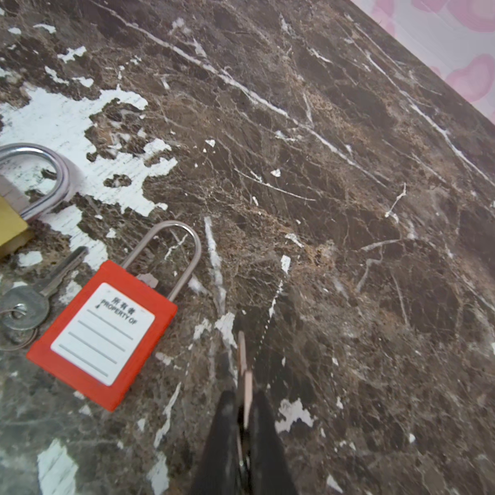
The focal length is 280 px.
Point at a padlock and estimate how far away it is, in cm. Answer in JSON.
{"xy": [95, 347], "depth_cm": 11.0}
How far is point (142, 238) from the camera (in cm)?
14.3
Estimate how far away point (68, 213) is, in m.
0.146
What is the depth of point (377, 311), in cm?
19.3
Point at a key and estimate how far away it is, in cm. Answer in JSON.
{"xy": [23, 303], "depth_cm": 12.3}
